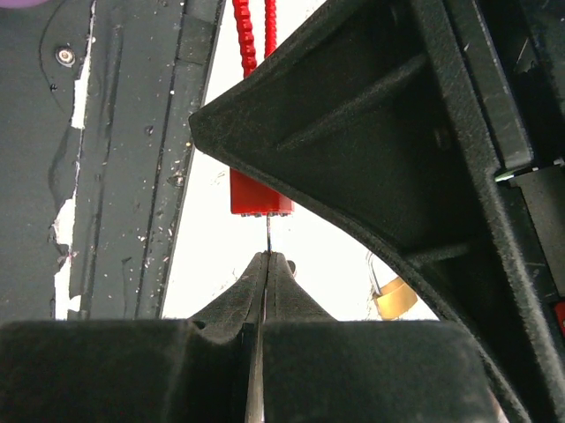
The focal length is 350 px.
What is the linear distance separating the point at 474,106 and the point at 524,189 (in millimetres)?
26

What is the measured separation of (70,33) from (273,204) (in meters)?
0.23

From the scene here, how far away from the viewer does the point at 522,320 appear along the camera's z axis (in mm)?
61

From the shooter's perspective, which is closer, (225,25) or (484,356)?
(484,356)

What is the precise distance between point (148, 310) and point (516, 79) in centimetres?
34.8

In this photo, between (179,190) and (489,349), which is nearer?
(489,349)

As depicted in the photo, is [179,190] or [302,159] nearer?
[302,159]

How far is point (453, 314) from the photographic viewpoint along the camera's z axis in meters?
0.07

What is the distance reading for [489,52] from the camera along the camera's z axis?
0.204 feet

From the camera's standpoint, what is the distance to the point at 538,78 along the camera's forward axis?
0.213ft

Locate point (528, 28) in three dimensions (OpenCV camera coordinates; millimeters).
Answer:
(45, -34, 63)

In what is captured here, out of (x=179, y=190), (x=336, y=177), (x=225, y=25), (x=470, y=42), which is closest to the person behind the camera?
(x=470, y=42)

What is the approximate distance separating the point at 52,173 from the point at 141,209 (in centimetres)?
7.2

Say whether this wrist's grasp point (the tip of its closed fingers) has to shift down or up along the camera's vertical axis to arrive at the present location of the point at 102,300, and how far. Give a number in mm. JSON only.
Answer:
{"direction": "down", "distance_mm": 61}

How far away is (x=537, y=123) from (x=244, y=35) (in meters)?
0.09

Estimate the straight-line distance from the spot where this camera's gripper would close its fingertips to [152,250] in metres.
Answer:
0.21

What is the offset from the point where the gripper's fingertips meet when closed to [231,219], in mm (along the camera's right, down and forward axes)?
(-46, -13, 191)

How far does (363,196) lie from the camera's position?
0.290ft

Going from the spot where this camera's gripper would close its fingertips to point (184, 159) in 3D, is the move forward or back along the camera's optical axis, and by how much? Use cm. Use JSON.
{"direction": "forward", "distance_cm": 16.4}

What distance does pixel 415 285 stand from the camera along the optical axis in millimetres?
75

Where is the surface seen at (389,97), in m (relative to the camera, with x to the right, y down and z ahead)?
(0.025, -0.027, 0.081)

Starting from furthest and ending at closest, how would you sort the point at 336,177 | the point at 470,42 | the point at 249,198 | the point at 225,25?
1. the point at 225,25
2. the point at 249,198
3. the point at 336,177
4. the point at 470,42

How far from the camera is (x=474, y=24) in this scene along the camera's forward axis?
0.207ft

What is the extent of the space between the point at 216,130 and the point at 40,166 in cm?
22.5

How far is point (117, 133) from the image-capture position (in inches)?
10.99

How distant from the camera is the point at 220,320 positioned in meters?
0.08

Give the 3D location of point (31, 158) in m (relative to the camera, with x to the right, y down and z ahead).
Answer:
(-0.192, -0.042, 0.259)
